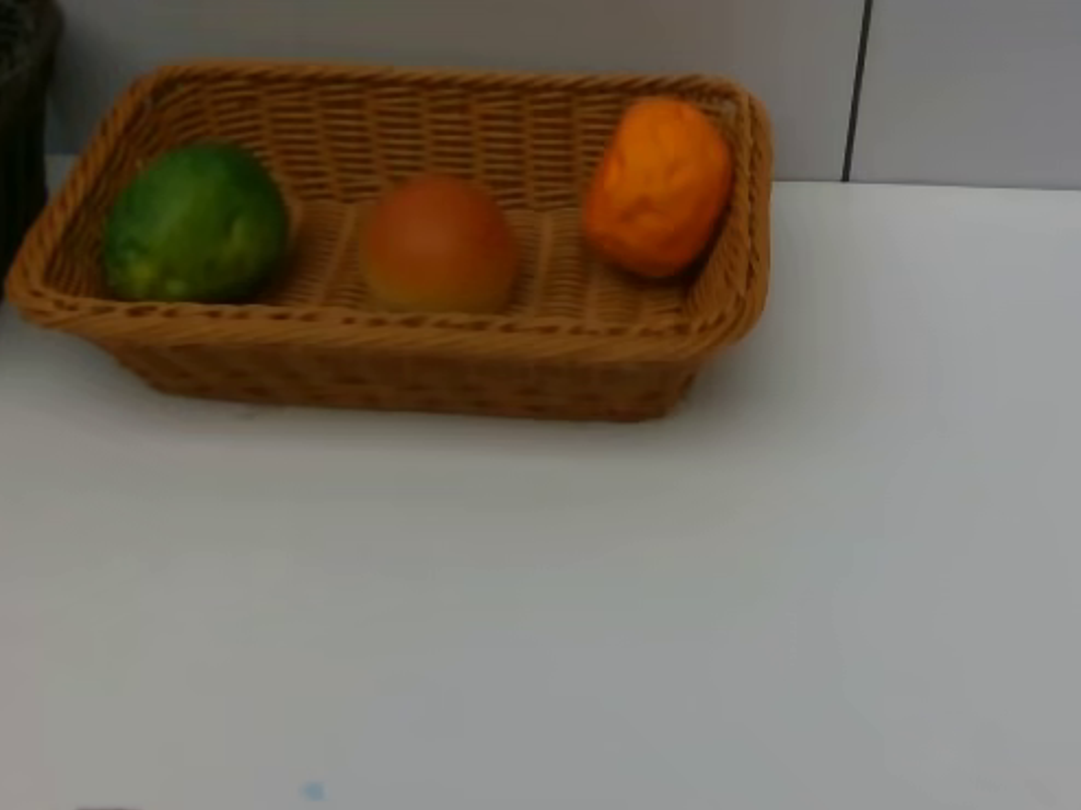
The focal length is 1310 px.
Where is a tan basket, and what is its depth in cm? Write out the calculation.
Pixel: (410, 368)
Opposite edges: (33, 227), (768, 252)
Span in the image = √((768 − 33)² + (252 − 227)²) = 735 px
True span ≈ 30.1 cm
Distance from the camera = focal length × true span / span in the image = 1310 × 30.1 / 735 = 53.6 cm
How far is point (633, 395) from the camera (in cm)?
53.6
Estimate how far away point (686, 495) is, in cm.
53.0
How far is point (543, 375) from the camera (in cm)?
52.4
